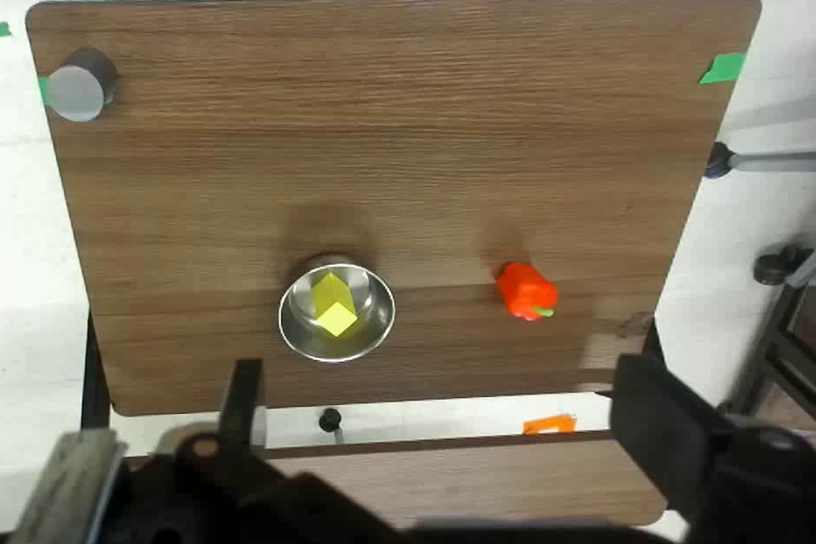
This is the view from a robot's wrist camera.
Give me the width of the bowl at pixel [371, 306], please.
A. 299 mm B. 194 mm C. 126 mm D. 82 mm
C.

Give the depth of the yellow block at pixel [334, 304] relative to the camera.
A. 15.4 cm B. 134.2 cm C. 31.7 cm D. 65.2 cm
D.

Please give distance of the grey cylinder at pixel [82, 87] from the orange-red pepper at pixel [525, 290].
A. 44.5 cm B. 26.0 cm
A.

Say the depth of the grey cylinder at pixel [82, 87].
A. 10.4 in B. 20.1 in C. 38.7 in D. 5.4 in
B.

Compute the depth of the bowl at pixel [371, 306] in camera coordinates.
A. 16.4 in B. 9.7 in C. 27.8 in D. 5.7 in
C.

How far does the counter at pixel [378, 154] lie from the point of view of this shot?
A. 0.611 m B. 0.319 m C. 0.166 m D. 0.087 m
A.

